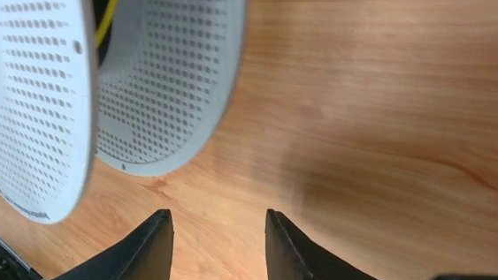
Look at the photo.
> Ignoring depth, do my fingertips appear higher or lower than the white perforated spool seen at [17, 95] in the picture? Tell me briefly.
In the picture, the fingertips appear lower than the white perforated spool seen at [17, 95].
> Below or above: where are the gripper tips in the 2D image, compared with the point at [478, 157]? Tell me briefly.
In the 2D image, the gripper tips are below the point at [478, 157].
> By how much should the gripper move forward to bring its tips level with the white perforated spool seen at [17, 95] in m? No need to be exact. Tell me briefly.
0.03 m along the approach axis.
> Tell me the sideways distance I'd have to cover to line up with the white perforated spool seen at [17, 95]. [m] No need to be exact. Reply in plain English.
Roughly 0.07 m left for the white perforated spool seen at [17, 95].
